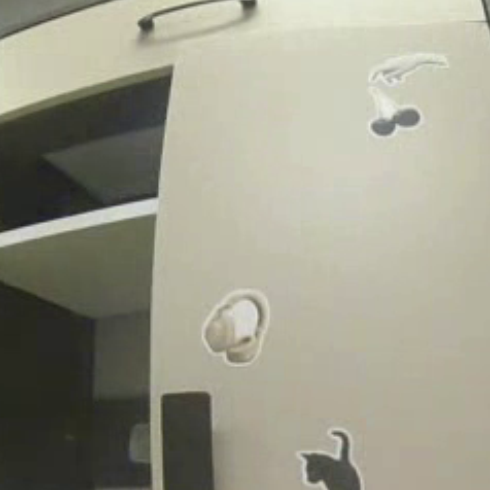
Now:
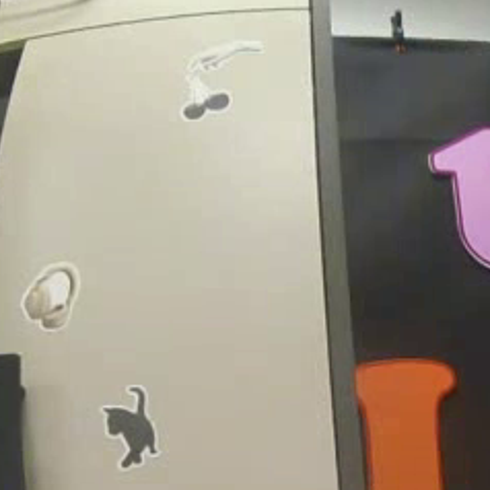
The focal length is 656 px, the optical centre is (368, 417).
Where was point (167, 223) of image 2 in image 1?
[363, 249]
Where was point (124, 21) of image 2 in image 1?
[290, 38]
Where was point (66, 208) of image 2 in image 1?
[245, 235]
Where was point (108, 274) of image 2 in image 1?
[301, 305]
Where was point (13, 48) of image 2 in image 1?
[167, 73]
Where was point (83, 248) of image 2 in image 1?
[268, 275]
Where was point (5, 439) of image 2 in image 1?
[192, 482]
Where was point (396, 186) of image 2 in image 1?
out of view
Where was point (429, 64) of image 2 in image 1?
out of view
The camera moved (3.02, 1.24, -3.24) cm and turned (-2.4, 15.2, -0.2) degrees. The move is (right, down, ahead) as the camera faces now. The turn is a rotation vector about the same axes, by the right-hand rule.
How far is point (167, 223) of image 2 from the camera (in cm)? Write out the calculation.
In image 1: (363, 249)
Lens distortion: too large to triangulate
Estimated depth ≈ 43.4 cm
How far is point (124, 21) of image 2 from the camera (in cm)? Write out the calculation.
In image 1: (290, 38)
Lens distortion: too large to triangulate
Estimated depth ≈ 46.7 cm
